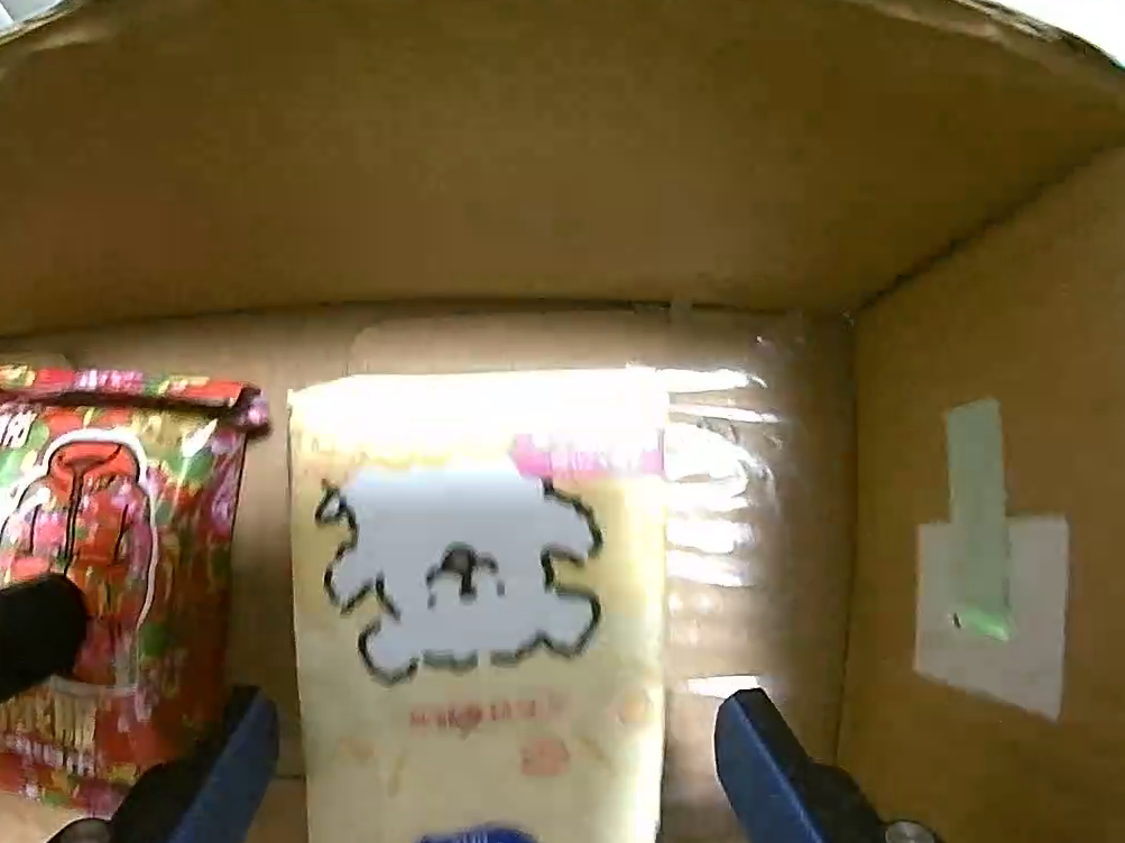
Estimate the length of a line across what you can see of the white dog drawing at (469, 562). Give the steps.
True span ≈ 4.1 cm
Opposite edges: (324, 581), (599, 547)
Apparent span = √((599 - 324)² + (581 - 547)²) = 277 px
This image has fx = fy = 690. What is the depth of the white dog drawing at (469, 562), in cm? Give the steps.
Distance = focal length · true span / apparent span = 690 · 4.1 / 277 = 10.2 cm
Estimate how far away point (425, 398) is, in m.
0.100
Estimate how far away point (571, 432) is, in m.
0.099
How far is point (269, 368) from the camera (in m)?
0.158
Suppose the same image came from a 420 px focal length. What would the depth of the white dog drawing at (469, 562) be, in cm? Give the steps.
Distance = focal length · true span / apparent span = 420 · 4.1 / 277 = 6.2 cm
